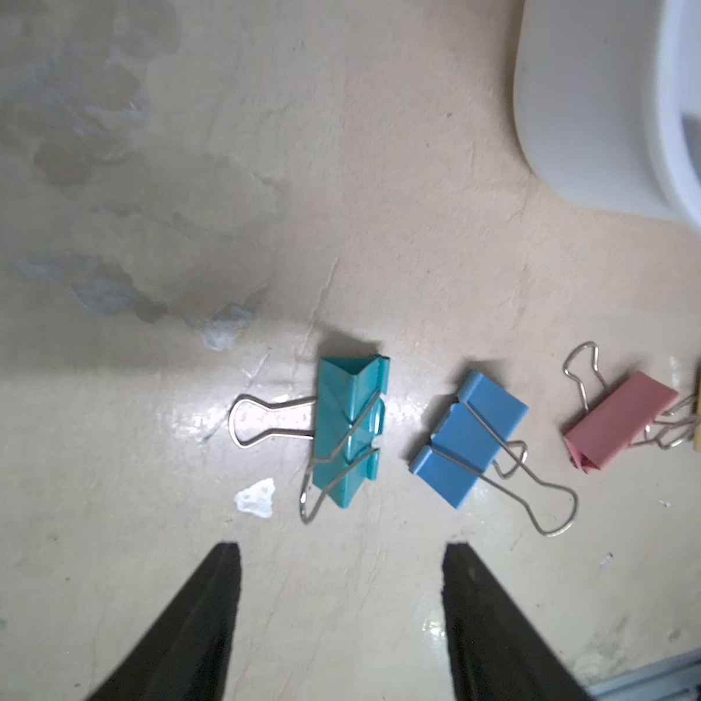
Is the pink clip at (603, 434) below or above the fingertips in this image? Above.
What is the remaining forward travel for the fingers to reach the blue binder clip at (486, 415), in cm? 6.9
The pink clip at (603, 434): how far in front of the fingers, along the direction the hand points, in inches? 3.4
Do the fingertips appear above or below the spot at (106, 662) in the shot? Above.
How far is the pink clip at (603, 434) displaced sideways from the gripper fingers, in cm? right 12.4
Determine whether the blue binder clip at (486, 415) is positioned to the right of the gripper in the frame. Yes.
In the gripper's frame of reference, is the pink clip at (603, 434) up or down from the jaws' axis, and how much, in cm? down 3.4
